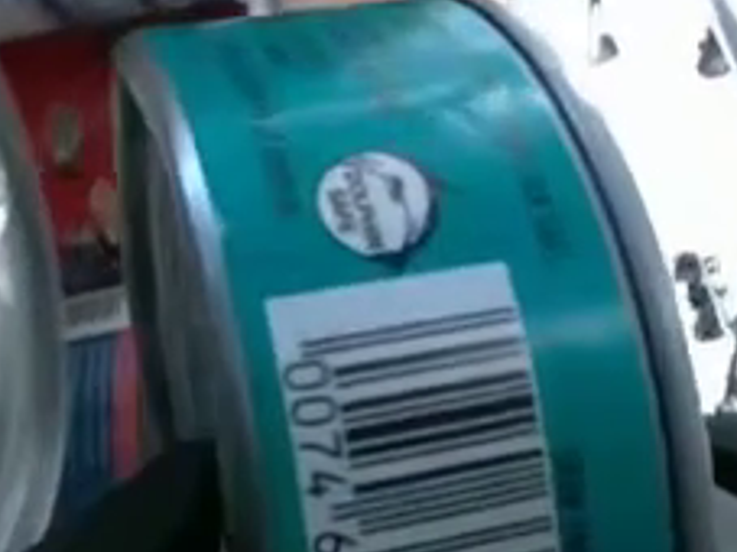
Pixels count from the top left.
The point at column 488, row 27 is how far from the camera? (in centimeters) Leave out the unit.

9.0

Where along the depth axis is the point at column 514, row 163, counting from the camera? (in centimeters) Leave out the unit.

8.1

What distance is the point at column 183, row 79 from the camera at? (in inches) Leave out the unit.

3.3

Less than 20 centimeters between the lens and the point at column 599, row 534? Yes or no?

yes

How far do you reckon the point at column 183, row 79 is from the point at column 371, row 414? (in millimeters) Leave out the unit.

31

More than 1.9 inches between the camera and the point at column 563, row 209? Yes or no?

yes

